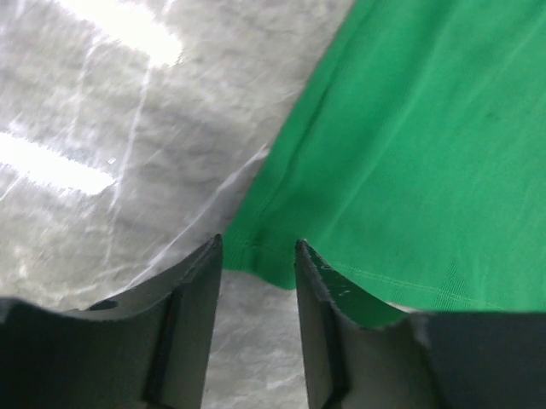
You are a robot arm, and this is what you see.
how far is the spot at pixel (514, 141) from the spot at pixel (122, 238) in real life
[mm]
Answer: Approximately 240 mm
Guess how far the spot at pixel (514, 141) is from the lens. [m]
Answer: Approximately 0.213 m
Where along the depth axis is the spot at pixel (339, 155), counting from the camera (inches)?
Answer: Approximately 6.9 in
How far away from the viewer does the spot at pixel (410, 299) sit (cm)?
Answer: Approximately 22.3 cm
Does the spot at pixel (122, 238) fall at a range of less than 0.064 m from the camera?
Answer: No
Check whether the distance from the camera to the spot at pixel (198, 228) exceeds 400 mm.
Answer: No
